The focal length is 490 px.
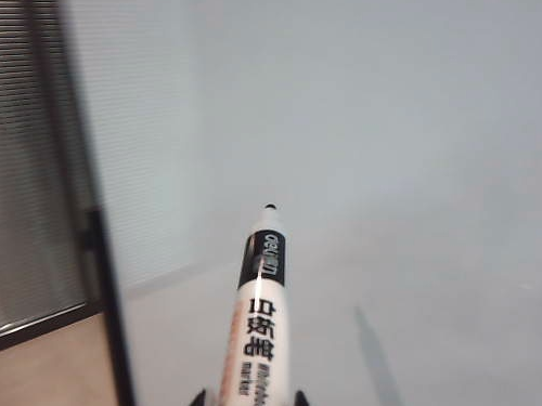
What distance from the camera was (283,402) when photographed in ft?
0.332

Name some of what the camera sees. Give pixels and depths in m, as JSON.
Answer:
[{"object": "marker pen", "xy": [258, 342], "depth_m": 0.112}]

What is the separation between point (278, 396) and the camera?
0.101 m

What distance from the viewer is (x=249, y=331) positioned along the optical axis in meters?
0.115

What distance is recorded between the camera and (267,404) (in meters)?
0.098

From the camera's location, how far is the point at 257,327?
116 millimetres
